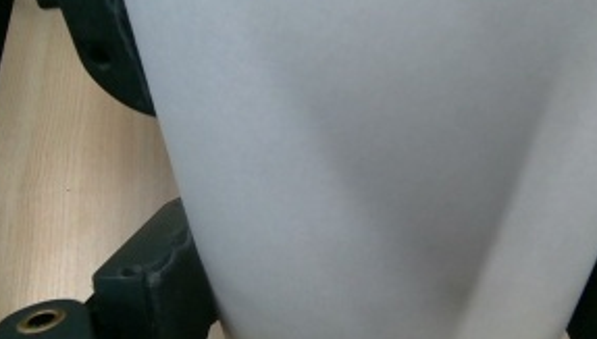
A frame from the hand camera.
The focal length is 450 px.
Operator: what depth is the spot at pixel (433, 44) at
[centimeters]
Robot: 3.8 centimeters.
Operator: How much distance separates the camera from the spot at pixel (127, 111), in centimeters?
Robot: 24.9 centimeters.
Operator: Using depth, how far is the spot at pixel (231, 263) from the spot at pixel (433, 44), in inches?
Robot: 1.6 inches.
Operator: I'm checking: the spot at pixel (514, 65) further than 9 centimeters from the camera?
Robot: No.
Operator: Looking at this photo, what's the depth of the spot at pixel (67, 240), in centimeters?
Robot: 21.1 centimeters.
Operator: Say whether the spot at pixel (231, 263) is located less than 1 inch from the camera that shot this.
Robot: No.
